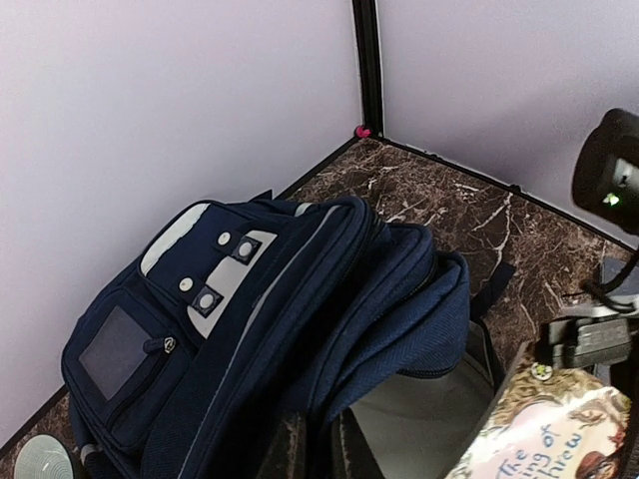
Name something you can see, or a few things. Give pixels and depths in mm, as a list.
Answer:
- student bag [301,289]: 99 mm

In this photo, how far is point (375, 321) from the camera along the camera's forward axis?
9.9cm

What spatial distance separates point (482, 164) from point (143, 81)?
562 mm

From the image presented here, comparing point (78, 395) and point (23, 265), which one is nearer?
point (78, 395)

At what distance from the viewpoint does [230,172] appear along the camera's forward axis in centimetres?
48.2

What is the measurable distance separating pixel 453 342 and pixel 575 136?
19.85 inches

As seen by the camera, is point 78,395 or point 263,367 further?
point 78,395

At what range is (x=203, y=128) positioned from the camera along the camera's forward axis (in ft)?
1.37

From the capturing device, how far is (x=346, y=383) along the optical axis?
0.09 metres

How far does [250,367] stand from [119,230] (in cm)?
37.2

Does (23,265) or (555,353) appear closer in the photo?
(555,353)

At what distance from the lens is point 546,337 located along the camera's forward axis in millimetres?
143

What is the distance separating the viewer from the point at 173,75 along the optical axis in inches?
13.80

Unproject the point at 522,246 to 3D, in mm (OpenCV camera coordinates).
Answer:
(291, 8, 409)

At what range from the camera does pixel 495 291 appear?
0.37 metres

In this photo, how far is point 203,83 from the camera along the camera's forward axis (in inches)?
15.20

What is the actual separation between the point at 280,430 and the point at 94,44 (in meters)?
0.38

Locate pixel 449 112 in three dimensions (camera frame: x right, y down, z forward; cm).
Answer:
(25.0, -23.1, 55.2)
